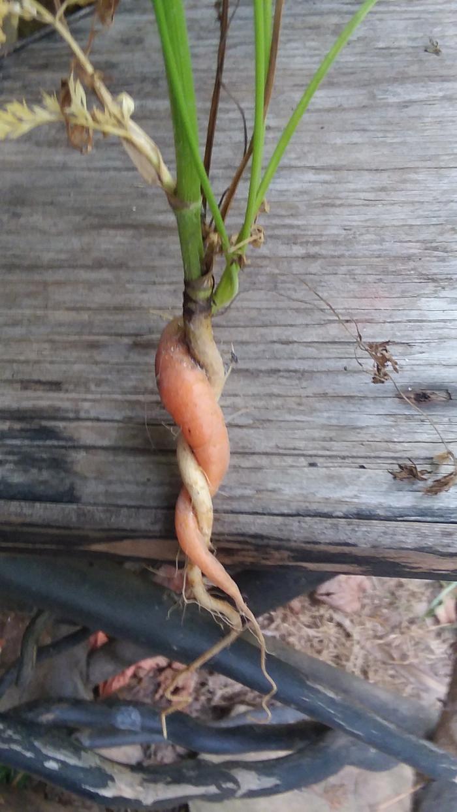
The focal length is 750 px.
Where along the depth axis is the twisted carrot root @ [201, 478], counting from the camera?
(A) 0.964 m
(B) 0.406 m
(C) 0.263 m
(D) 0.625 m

(C)

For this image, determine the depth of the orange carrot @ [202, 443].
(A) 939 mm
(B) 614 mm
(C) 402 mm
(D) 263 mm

(D)

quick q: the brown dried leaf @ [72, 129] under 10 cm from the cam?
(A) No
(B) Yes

(A)

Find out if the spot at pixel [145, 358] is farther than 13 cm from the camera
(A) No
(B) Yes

(B)

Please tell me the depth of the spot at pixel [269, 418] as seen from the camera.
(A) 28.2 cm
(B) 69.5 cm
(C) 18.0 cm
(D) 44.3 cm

(A)

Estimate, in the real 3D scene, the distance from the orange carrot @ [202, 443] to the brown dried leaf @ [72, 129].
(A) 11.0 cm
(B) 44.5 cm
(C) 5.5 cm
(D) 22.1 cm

(A)

